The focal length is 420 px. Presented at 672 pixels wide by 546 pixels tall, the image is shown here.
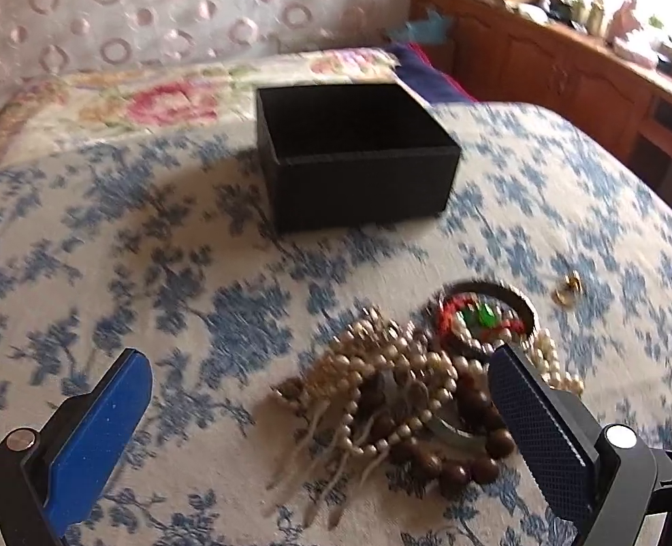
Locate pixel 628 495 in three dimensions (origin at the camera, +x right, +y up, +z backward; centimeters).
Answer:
(4.9, -3.9, -5.0)

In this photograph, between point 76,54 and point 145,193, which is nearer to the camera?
point 145,193

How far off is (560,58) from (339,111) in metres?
1.399

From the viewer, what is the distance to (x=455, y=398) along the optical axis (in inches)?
7.69

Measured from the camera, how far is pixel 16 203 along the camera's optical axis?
28.4 cm

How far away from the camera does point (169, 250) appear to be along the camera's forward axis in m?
0.261

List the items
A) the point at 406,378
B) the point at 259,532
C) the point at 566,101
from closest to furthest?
1. the point at 259,532
2. the point at 406,378
3. the point at 566,101

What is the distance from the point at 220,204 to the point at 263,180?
0.144 feet

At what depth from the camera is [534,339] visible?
21.3 cm

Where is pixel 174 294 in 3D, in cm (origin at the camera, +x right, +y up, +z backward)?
(-9.6, -1.4, -23.7)

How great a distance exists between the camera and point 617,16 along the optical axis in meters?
1.101

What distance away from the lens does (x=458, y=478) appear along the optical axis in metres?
0.162

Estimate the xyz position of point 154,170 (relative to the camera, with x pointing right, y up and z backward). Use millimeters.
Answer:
(-155, 85, -325)

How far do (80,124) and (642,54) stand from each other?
182.0 cm

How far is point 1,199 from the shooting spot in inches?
11.30

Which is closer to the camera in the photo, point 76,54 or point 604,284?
point 604,284

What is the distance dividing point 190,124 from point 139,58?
116.4cm

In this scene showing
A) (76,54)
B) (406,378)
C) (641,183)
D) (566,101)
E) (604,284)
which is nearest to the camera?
(406,378)

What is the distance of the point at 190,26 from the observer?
1.699 metres

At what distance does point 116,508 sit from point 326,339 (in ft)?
0.458

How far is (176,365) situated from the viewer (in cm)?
20.4

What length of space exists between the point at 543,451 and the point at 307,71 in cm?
136.6

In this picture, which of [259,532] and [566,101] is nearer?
[259,532]
